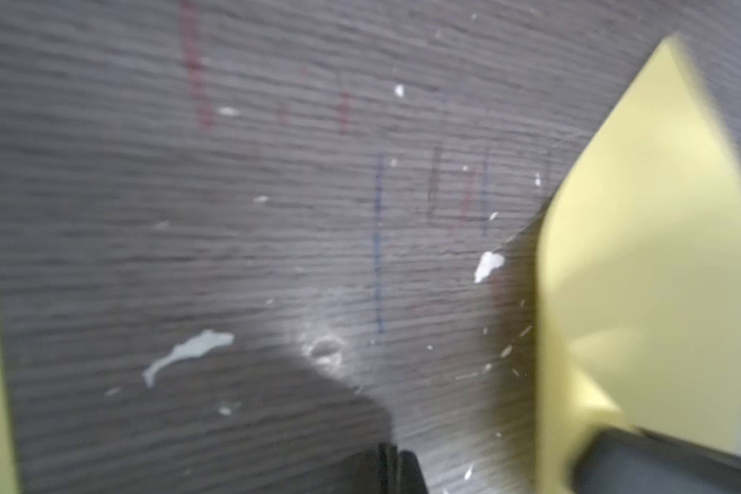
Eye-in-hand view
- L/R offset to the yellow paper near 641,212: right: 3 in
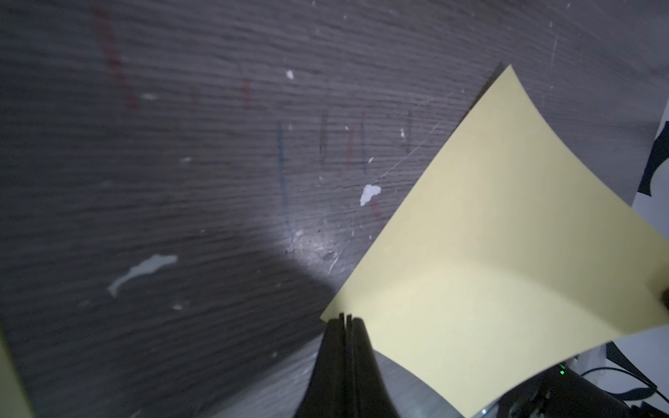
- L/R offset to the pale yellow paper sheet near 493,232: right: 3 in
